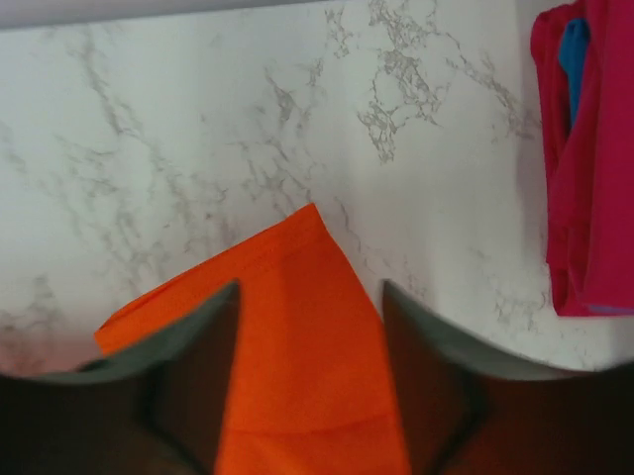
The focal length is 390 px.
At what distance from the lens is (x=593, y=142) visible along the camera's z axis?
0.773 ft

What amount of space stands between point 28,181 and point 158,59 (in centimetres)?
15.6

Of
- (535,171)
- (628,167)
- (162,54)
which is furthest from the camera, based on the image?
(162,54)

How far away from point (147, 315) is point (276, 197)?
144 mm

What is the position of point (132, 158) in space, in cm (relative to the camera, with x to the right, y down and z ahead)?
(-15.6, -6.8, 32.9)

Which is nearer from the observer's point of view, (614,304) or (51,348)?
(614,304)

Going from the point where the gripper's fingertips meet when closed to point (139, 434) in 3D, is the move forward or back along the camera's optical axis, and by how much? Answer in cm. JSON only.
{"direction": "back", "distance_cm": 8.5}

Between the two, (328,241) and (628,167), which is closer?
(628,167)

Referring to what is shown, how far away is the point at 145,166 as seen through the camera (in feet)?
1.075

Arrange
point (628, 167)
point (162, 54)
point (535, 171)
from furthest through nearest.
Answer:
point (162, 54) → point (535, 171) → point (628, 167)

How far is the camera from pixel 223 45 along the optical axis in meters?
0.324

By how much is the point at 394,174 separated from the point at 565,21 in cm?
15.7

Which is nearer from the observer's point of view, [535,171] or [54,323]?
[535,171]

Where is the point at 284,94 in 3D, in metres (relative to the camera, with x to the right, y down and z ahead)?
(-0.025, -0.119, 0.319)

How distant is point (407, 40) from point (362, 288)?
204 mm

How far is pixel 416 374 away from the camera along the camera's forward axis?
99 mm

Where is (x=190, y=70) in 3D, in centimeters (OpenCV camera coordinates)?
(-10.5, -14.2, 32.6)

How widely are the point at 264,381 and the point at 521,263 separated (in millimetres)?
221

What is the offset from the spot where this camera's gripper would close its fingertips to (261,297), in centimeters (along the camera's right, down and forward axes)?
(-4.1, 2.6, 15.6)

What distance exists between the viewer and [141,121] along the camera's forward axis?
1.078 feet

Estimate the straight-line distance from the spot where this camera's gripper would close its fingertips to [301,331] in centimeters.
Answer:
16.2

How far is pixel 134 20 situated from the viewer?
33.1cm

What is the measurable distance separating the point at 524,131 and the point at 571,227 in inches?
3.59

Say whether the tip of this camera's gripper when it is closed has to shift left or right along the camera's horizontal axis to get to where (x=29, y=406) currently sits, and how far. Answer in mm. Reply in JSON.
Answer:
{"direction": "left", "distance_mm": 31}

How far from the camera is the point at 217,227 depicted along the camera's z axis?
32.2 centimetres

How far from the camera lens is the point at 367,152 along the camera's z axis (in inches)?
12.33

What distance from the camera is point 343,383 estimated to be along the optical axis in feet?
0.981
